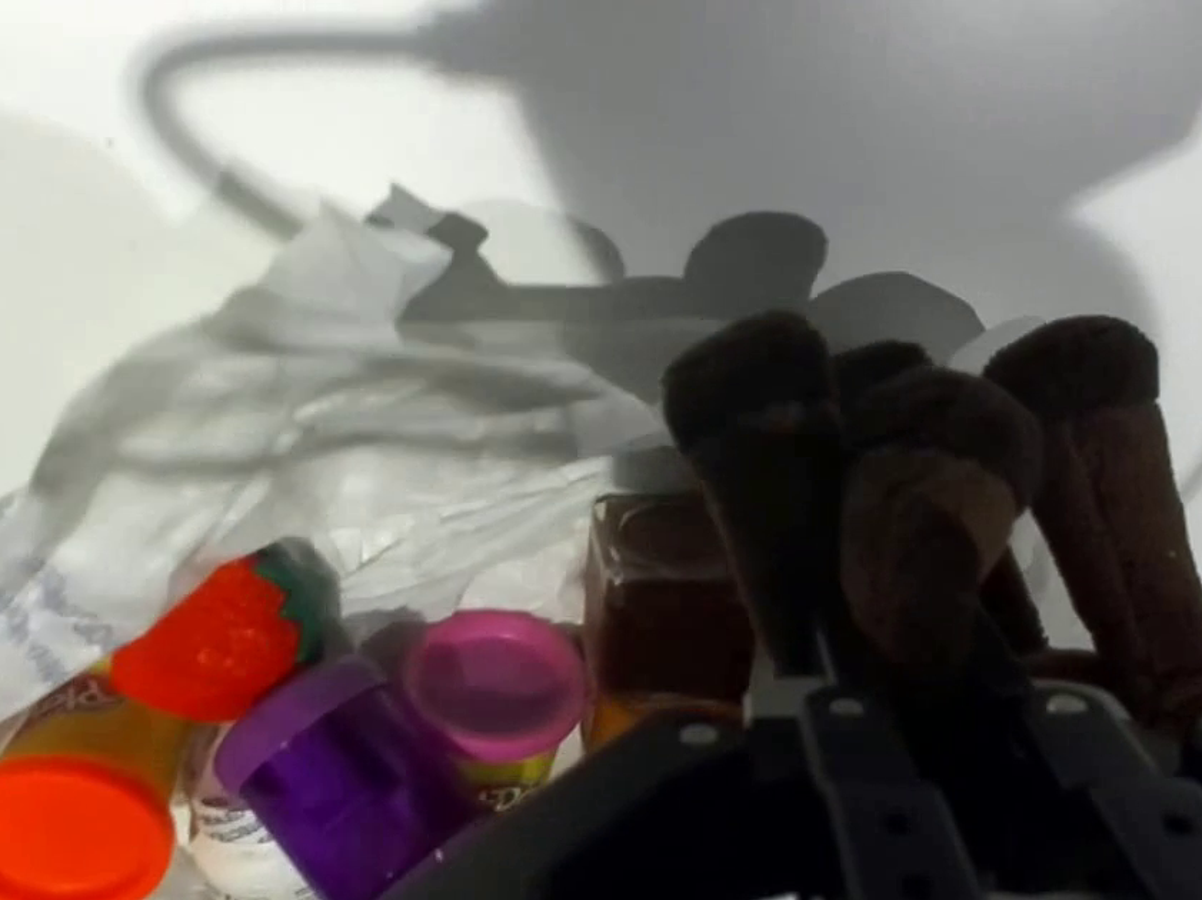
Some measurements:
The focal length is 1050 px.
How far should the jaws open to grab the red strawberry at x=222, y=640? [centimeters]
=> About 3.1 cm
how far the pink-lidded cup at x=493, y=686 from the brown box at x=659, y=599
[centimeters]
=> About 5.6 cm
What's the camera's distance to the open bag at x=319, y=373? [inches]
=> About 9.2 in
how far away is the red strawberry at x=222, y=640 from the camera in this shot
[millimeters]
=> About 260 mm
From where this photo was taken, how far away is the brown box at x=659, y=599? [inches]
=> About 10.5 in
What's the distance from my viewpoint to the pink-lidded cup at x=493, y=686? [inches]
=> About 11.3 in
